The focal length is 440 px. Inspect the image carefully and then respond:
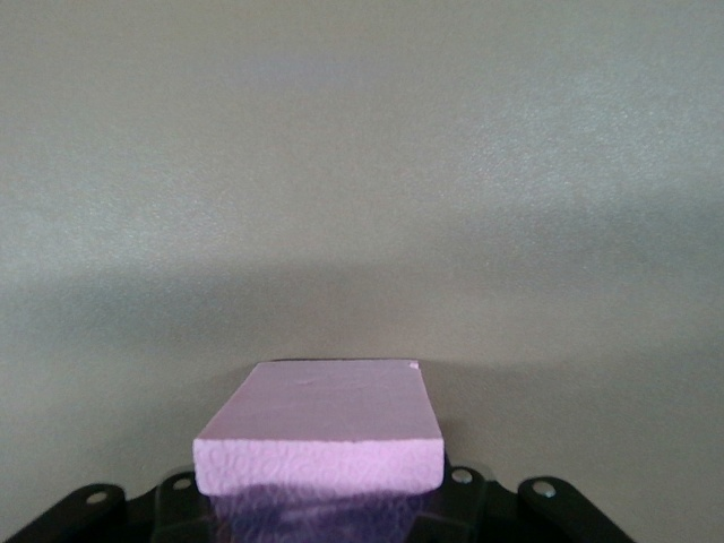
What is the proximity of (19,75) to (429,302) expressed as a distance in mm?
175

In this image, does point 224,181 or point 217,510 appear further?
point 224,181

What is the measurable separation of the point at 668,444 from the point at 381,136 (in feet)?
0.512

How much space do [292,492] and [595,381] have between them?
11.8 cm

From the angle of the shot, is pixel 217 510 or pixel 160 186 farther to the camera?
pixel 160 186

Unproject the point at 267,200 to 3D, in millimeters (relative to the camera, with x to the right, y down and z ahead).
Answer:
(-36, -27, 162)

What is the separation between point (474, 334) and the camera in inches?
6.39

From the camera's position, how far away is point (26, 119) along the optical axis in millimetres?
164

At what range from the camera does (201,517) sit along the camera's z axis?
93 millimetres

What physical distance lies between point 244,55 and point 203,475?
0.452 ft

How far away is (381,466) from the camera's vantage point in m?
0.105

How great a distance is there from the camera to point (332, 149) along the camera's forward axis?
0.159m

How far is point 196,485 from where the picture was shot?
0.361 feet

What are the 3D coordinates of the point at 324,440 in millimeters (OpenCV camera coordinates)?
(-10, 40, 104)

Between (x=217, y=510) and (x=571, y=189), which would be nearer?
(x=217, y=510)

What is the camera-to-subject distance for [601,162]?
0.154 m

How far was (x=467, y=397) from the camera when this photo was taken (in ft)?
0.541
